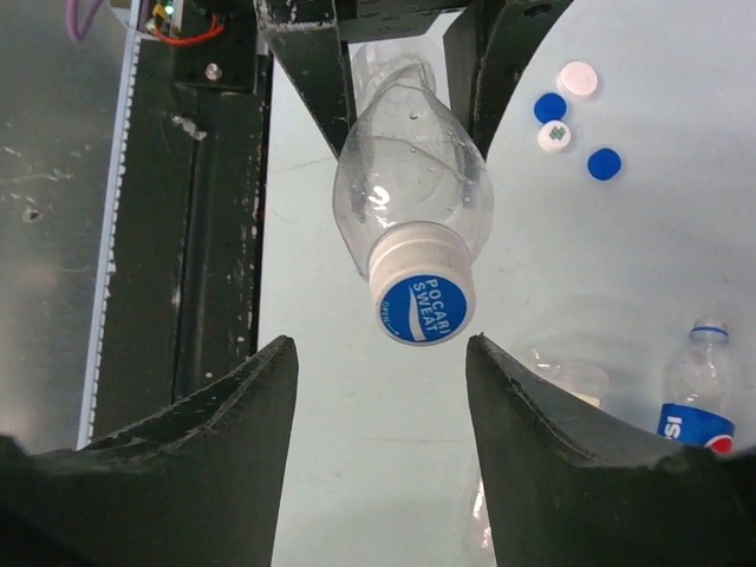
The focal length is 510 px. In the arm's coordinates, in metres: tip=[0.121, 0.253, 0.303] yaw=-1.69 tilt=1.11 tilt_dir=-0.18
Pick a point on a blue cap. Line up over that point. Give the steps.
Blue cap: pixel (549, 106)
Where the gripper would land: (379, 345)
Gap right in the picture: about 0.207 m
Gap up in the picture: about 0.268 m
Picture right, in the arm's axes = (cos(yaw), sin(yaw)) = (cos(-1.69), sin(-1.69)) = (-0.119, -0.993)
Picture up, in the arm's axes = (-sin(yaw), cos(yaw)) = (0.993, -0.119)
Move = gap right * picture right + gap up * picture up = 0.207 * (-0.119, -0.993) + 0.268 * (0.993, -0.119) = (0.241, -0.237) m
New position = tip + move = (0.121, 0.253) + (0.241, -0.237) = (0.362, 0.016) m
Length of the move = sqrt(0.241^2 + (-0.237)^2) = 0.338 m
Already lined up (within 0.02 m)? 0.338 >= 0.02, so no
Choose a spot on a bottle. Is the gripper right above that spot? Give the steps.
Bottle: pixel (410, 186)
Where the gripper would land: (379, 345)
Gap right in the picture: about 0.010 m
Gap up in the picture: about 0.052 m
Picture right, in the arm's axes = (cos(yaw), sin(yaw)) = (cos(-1.69), sin(-1.69)) = (-0.119, -0.993)
Picture up, in the arm's axes = (-sin(yaw), cos(yaw)) = (0.993, -0.119)
Move = gap right * picture right + gap up * picture up = 0.010 * (-0.119, -0.993) + 0.052 * (0.993, -0.119) = (0.050, -0.016) m
New position = tip + move = (0.121, 0.253) + (0.050, -0.016) = (0.171, 0.237) m
Length of the move = sqrt(0.050^2 + (-0.016)^2) = 0.052 m
Lined up (within 0.02 m)? 0.052 >= 0.02, so no
